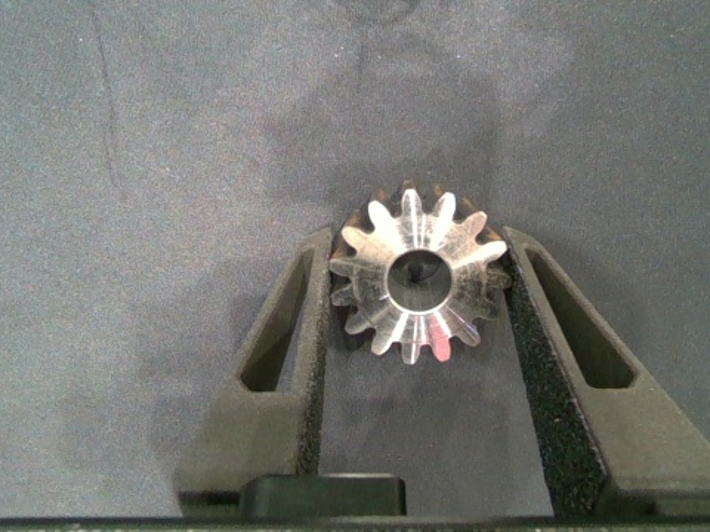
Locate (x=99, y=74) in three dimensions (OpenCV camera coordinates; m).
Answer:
(-0.068, -0.051, 0.129)

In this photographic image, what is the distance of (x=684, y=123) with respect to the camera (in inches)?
4.67

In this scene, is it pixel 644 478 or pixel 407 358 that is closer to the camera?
pixel 644 478

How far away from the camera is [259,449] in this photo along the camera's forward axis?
6.7 centimetres

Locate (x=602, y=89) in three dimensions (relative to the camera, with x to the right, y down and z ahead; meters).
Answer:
(0.062, -0.045, 0.118)

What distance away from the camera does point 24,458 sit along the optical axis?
0.166 m

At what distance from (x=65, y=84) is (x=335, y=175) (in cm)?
7.6

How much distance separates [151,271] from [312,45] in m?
0.079

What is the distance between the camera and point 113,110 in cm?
13.1

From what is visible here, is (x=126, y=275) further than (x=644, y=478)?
Yes

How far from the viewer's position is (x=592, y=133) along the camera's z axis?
121 mm

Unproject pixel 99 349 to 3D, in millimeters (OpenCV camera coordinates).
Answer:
(-80, 26, 152)

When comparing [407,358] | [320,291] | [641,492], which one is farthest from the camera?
[407,358]

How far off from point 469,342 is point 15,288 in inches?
5.35

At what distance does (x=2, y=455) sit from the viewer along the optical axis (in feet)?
0.547

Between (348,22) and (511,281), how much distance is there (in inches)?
2.97

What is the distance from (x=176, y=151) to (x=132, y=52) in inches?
1.06

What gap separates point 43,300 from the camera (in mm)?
149

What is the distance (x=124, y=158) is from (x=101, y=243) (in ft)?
0.087

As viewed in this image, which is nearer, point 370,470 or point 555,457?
point 555,457

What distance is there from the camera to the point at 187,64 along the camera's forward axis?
12.6cm

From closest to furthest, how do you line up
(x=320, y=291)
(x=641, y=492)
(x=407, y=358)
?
(x=641, y=492)
(x=320, y=291)
(x=407, y=358)

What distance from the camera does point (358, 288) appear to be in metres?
0.117
